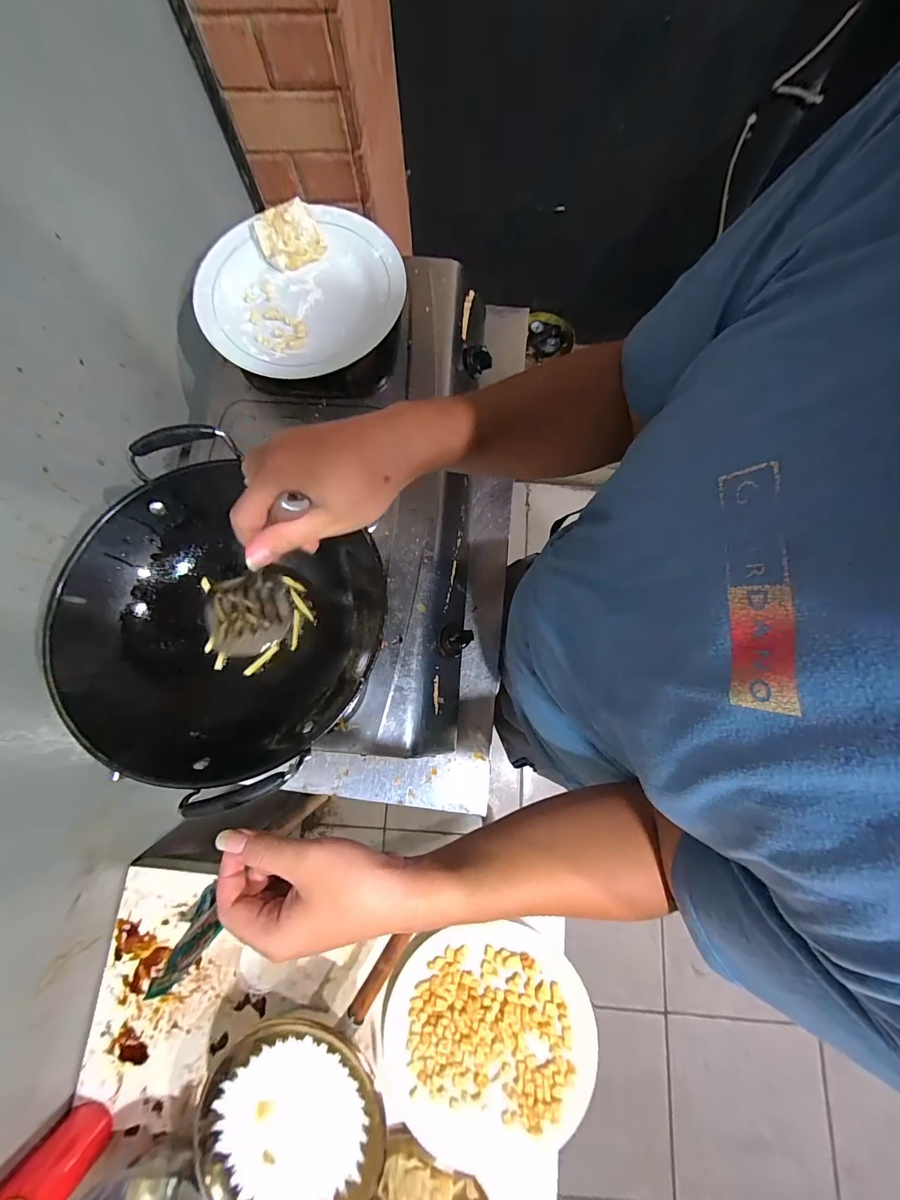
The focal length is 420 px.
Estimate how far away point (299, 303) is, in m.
0.518
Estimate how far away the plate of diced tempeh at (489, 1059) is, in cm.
51.6
